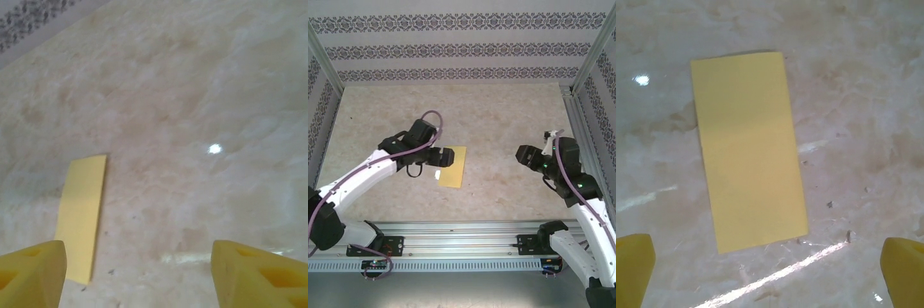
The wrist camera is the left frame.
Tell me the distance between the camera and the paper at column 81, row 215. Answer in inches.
Maybe 15.5 inches.
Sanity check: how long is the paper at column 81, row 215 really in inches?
Probably 7.4 inches.
